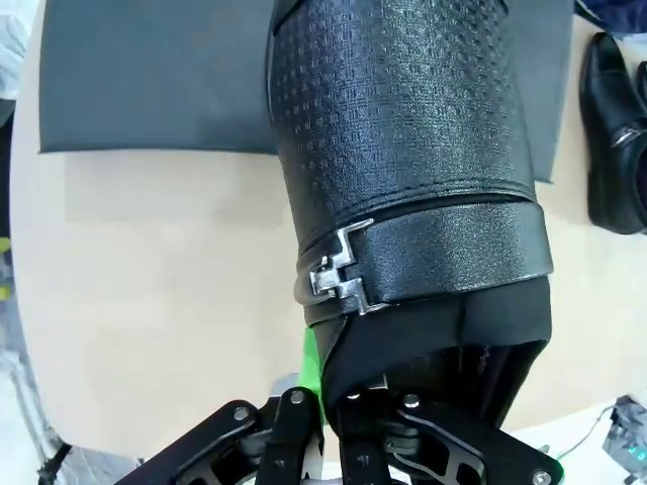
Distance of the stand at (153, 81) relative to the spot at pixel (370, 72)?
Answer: 21.1 cm
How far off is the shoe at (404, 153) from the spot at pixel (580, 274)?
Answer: 45.4 cm
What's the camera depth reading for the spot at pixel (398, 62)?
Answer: 8.3 cm
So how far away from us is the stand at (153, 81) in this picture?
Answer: 22.5 cm
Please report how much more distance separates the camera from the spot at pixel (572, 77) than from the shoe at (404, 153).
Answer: 27.1 cm
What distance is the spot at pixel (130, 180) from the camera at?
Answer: 30.1 cm
